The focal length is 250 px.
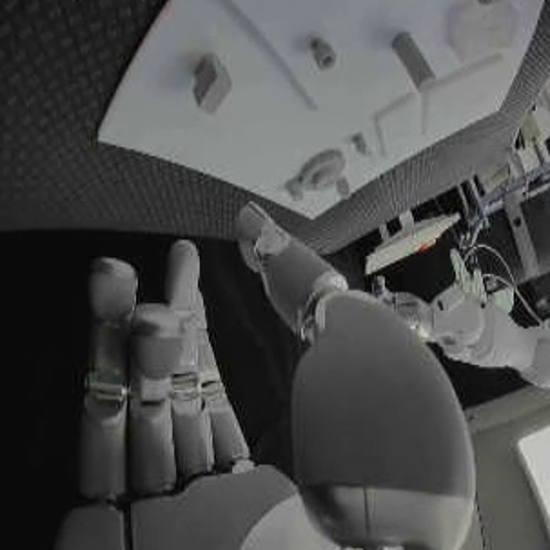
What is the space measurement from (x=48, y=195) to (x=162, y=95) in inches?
4.52

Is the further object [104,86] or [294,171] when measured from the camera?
[294,171]

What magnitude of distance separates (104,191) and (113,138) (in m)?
0.052

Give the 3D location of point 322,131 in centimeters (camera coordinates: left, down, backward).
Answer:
(-5.1, -12.3, -24.6)

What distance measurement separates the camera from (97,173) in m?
0.160

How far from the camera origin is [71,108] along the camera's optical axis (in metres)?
0.109

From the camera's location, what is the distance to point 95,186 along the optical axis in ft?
0.553

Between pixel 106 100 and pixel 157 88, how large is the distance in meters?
0.034

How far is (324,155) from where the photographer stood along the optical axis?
281mm

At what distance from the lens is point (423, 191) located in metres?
0.593

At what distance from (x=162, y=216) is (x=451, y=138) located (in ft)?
1.519

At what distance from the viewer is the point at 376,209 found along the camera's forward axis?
606 millimetres

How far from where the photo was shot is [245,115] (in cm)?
18.9

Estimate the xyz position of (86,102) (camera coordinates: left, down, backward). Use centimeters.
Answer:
(11.4, -9.3, -11.3)

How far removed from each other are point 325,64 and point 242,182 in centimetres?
15.4

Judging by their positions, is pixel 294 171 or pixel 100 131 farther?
pixel 294 171

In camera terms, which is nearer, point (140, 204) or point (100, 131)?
point (100, 131)

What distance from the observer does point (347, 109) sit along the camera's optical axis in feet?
0.740

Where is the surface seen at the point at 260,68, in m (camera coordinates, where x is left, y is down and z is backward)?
(0.008, -0.118, -0.154)

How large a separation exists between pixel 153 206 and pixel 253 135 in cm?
11.7

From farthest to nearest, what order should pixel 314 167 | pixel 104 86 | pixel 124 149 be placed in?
pixel 314 167 > pixel 124 149 > pixel 104 86

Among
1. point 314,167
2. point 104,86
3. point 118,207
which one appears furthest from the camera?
point 314,167

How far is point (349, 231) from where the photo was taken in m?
0.709
